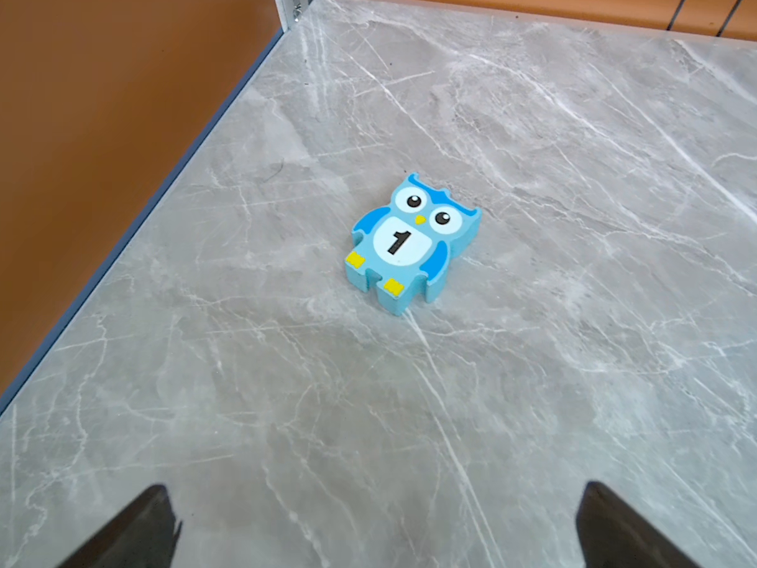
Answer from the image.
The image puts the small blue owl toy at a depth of 22 cm.
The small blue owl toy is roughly 5 cm across.
